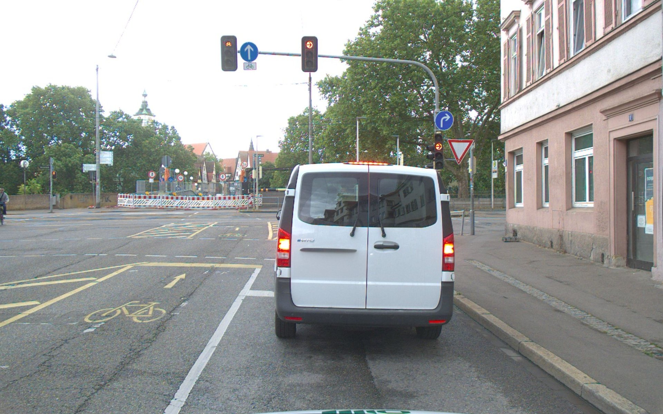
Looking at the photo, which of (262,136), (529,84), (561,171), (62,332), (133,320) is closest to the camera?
(62,332)

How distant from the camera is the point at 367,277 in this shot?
5.43 m

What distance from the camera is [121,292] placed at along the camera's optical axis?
8686mm

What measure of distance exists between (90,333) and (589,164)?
11402 mm

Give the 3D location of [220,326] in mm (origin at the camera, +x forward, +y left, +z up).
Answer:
(6731, 1404, -1412)

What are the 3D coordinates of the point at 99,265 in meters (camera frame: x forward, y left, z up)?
(11.50, 4.89, -1.22)

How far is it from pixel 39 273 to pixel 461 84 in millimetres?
36907

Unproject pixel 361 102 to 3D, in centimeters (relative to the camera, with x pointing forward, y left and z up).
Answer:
(4246, -186, 732)

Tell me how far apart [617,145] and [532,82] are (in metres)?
5.42

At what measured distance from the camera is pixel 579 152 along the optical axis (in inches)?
542

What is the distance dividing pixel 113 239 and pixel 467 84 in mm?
35074

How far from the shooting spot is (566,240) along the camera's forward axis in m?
14.1

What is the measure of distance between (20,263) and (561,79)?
44.2ft

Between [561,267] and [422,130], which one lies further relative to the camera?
[422,130]

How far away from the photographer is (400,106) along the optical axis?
137 feet

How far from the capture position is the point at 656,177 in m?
10.0

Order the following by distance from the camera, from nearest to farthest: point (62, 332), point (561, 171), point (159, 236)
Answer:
point (62, 332) → point (561, 171) → point (159, 236)

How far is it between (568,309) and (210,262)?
757 cm

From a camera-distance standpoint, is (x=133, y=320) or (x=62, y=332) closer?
(x=62, y=332)

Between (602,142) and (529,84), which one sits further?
(529,84)

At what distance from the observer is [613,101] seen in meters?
11.5

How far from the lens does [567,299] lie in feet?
27.5

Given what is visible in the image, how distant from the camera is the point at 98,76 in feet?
149
